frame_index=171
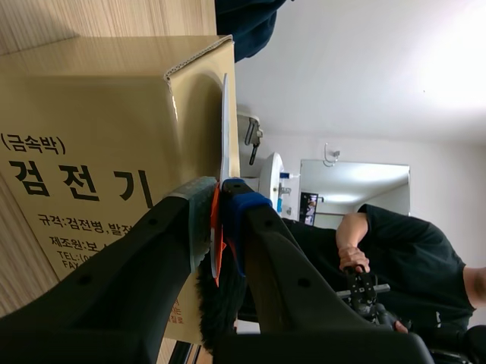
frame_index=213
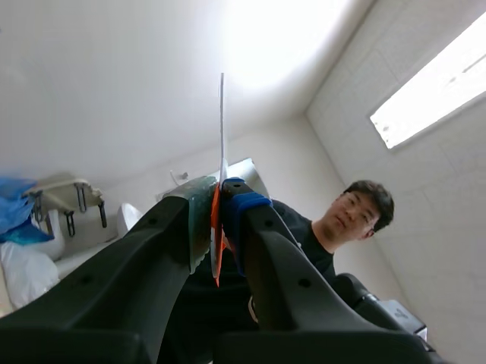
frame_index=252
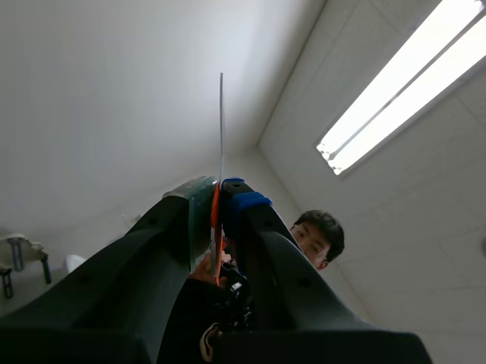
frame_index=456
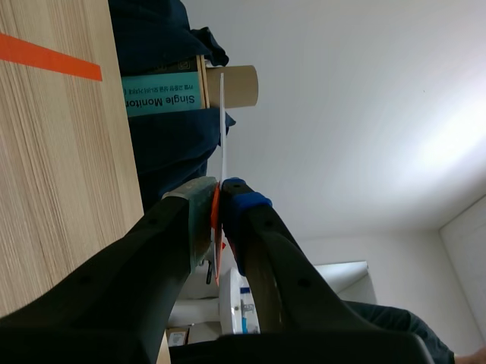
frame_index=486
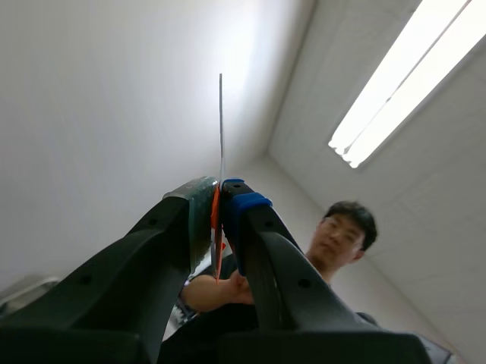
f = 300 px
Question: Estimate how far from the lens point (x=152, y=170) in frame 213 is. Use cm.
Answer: about 245.7 cm

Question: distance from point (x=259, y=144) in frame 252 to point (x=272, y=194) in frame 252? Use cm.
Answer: about 47.7 cm

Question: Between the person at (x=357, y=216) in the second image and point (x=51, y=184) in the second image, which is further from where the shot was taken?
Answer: point (x=51, y=184) in the second image

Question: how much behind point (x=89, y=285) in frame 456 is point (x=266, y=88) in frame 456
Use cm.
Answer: about 104.7 cm

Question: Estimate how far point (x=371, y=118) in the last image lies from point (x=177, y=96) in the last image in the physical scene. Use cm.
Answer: about 104.1 cm

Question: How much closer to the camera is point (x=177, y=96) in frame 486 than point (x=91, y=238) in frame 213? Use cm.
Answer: 90.9 cm

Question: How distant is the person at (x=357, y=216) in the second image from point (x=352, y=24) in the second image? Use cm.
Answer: about 122.2 cm

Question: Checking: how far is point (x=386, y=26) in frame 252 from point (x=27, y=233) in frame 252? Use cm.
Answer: about 233.1 cm

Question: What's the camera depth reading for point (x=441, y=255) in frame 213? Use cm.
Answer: about 188.1 cm

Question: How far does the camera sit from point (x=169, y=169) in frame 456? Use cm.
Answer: about 54.6 cm

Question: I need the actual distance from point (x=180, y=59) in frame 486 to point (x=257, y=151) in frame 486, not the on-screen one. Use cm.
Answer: about 146.2 cm

